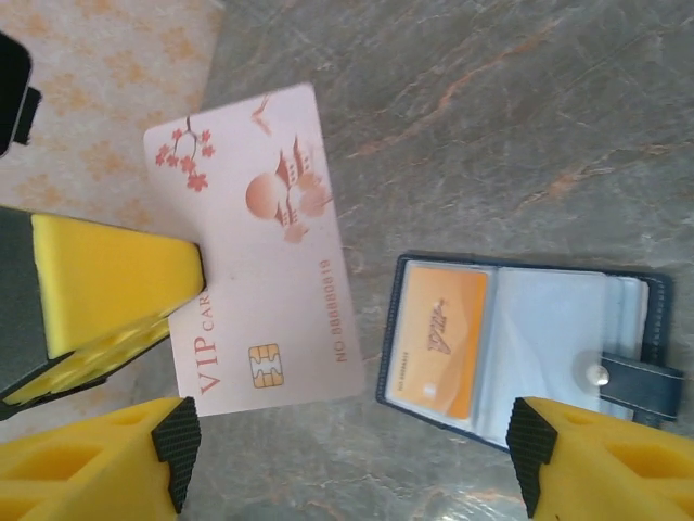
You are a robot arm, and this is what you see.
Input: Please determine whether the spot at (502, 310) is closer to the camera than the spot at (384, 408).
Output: yes
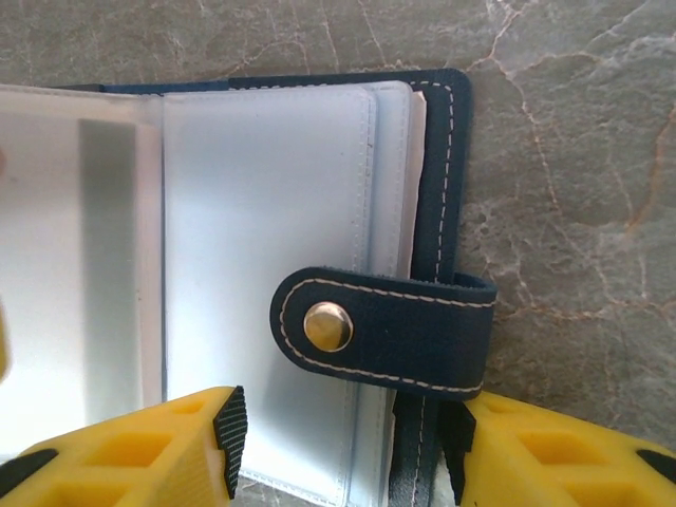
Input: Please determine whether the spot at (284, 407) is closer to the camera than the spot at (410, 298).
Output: no
